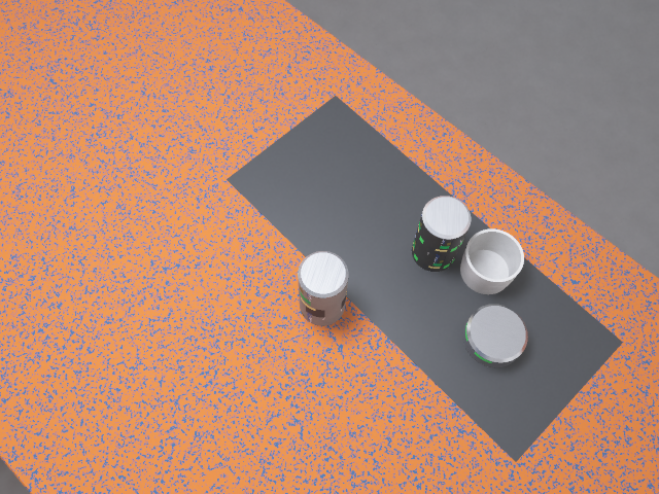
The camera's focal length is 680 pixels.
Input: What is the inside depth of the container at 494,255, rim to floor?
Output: ~6 centimeters
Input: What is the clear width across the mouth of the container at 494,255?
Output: ~7 centimeters
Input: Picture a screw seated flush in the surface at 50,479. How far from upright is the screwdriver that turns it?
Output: ~0°
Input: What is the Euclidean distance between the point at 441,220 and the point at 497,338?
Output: ~18 centimeters
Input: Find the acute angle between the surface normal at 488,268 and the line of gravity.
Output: ~0°
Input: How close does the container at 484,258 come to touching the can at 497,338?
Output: ~2 centimeters
